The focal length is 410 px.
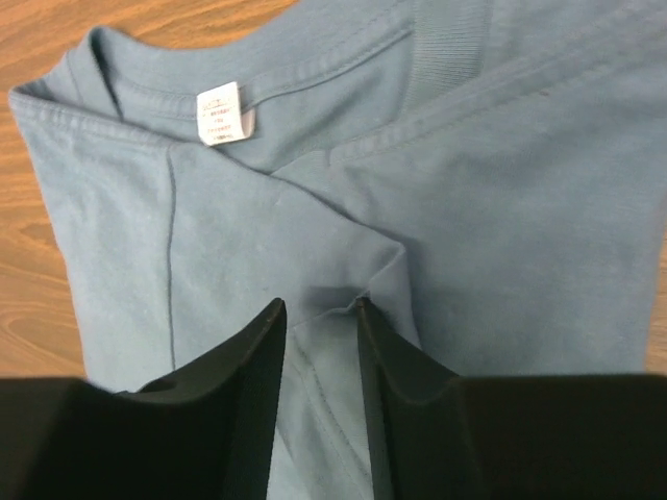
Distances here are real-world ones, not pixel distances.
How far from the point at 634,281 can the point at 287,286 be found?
121 mm

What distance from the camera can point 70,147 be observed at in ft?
0.697

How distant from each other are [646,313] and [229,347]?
11.4 cm

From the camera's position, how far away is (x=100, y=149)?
205 mm

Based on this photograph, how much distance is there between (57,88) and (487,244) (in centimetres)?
22.9

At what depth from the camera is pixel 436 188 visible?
0.440 feet

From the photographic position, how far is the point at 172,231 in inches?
7.85

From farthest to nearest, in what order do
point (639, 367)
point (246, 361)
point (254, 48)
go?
point (254, 48)
point (639, 367)
point (246, 361)

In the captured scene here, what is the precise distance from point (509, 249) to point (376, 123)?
6.0cm

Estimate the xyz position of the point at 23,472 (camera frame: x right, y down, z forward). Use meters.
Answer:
(-0.024, 0.017, 0.031)

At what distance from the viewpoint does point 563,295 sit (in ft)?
0.406

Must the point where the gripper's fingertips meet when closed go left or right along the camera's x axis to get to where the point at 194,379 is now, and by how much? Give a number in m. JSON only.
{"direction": "left", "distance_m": 0.021}

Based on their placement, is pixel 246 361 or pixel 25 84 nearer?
pixel 246 361

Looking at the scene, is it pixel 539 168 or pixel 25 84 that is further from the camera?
pixel 25 84

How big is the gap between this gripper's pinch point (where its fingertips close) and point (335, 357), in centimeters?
2.9

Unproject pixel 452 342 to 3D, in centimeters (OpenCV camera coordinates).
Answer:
(4.1, 3.2, 14.5)

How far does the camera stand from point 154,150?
189 millimetres

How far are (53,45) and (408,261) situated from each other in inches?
8.58

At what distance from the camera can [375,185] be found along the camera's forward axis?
14.4 centimetres

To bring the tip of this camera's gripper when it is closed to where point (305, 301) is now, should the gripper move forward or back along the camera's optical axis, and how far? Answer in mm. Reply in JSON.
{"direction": "forward", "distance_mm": 21}

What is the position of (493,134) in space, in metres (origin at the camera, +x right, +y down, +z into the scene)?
(0.047, -0.035, 0.122)

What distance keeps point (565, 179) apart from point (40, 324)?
1.078ft

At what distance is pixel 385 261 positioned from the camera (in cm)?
14.9

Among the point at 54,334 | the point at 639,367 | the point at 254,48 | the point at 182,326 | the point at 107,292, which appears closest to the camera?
the point at 639,367

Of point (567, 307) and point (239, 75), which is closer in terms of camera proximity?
point (567, 307)

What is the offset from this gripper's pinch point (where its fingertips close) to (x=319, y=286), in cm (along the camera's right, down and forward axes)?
(-0.1, -0.6, 1.6)

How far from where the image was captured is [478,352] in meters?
0.141
